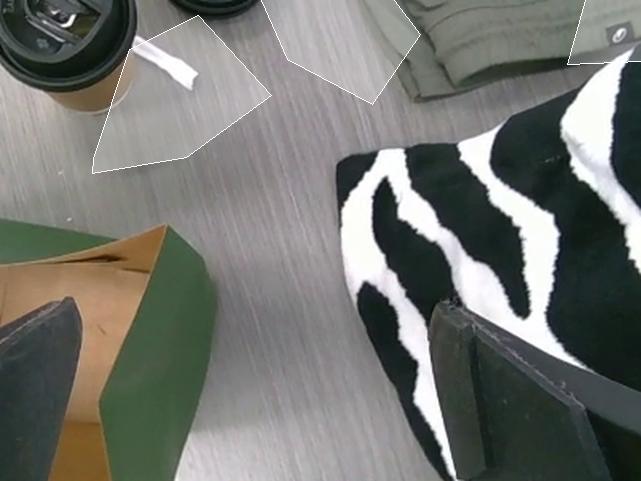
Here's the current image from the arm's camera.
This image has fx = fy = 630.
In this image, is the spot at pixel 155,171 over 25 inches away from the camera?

no

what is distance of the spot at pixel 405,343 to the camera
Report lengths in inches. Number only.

16.8

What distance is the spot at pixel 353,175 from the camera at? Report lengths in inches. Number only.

17.9

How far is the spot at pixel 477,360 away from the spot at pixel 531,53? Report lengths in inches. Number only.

15.1

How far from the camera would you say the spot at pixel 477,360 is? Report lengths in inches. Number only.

4.9

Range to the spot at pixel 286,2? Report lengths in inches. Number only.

18.8

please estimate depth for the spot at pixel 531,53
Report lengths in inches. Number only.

17.9

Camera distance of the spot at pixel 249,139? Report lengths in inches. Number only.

18.1

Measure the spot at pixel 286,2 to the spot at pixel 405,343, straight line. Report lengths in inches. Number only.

10.6

